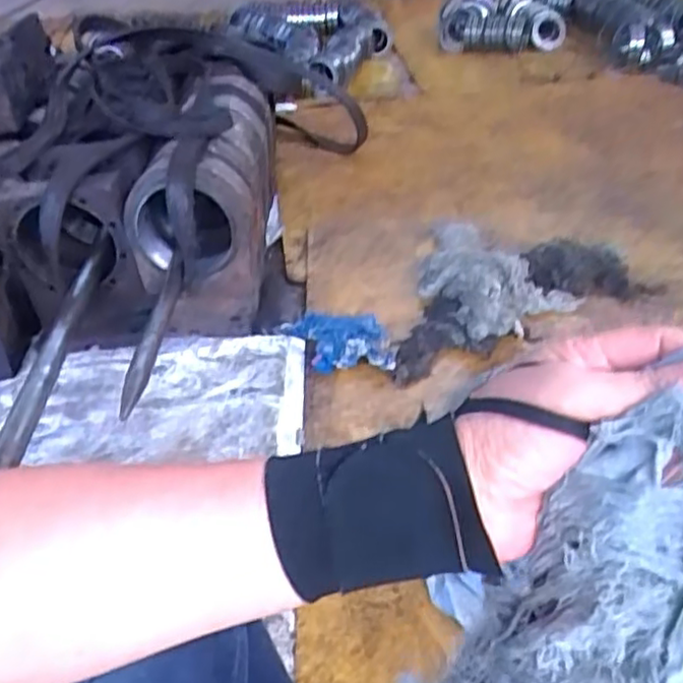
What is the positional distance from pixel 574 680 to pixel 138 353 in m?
0.853

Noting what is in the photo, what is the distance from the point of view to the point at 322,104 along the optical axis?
2.040 m

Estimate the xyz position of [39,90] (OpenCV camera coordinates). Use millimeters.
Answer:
(-770, -638, 1759)

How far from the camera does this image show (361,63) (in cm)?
264.6

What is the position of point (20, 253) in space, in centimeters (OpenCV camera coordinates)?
(-59.4, -16.3, 127.9)

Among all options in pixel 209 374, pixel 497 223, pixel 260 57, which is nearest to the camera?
pixel 209 374

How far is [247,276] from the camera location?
1.281 meters

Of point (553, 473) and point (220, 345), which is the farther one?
point (220, 345)

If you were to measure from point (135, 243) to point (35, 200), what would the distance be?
0.200 m

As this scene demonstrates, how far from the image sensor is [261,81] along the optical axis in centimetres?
169.8

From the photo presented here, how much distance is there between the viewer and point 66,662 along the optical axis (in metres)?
0.274

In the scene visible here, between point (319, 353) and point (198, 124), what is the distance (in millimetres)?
503

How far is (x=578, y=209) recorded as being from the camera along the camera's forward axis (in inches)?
61.32

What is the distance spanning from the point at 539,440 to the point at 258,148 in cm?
128.3

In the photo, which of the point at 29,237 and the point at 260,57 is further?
the point at 260,57

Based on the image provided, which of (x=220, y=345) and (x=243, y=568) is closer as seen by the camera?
(x=243, y=568)

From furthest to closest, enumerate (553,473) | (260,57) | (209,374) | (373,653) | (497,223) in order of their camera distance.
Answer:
(260,57) → (497,223) → (209,374) → (373,653) → (553,473)

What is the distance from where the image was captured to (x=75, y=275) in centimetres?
128.7

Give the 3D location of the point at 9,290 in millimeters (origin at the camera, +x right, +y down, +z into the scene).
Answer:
(-650, -100, 1352)

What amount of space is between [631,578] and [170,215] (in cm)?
110.4

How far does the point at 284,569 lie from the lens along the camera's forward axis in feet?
0.906

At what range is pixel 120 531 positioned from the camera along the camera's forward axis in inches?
10.82

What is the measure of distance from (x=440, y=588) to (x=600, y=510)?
63.2 centimetres
